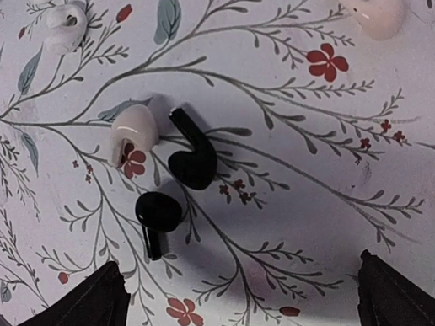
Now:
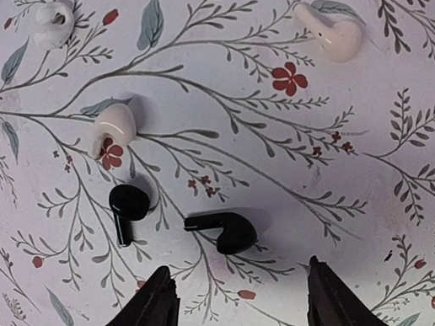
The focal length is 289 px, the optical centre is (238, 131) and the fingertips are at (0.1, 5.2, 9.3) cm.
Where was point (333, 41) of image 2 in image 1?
[372, 16]
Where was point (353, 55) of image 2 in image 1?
[396, 30]
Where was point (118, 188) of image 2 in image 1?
[144, 196]
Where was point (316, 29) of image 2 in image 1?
[351, 5]
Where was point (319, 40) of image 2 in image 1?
[356, 16]
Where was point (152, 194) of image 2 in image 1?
[182, 203]
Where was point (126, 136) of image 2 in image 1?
[148, 140]
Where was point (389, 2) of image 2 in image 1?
out of view
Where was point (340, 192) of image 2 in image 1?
[393, 190]
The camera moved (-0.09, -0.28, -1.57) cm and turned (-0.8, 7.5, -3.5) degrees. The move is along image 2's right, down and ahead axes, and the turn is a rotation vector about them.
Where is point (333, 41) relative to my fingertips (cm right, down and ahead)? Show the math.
Same point in image 1: (372, 16)
Lens distortion: too large to triangulate
Depth ≈ 10.2 cm
Right of the camera ≈ 3.6 cm
Down from the camera ≈ -3.4 cm
Offset = (right, down, depth) - fingertips = (3.6, -3.4, 10.2) - (0.1, 5.2, 9.3) = (3.5, -8.6, 0.9) cm
Between the fingers? no
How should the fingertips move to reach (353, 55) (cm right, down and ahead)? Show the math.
Same point in image 1: (396, 30)
Lens distortion: too large to triangulate
Depth ≈ 10.6 cm
Right of the camera ≈ 4.6 cm
Down from the camera ≈ -3.0 cm
Offset = (right, down, depth) - fingertips = (4.6, -3.0, 10.6) - (0.1, 5.2, 9.3) = (4.5, -8.2, 1.3) cm
Between the fingers? no
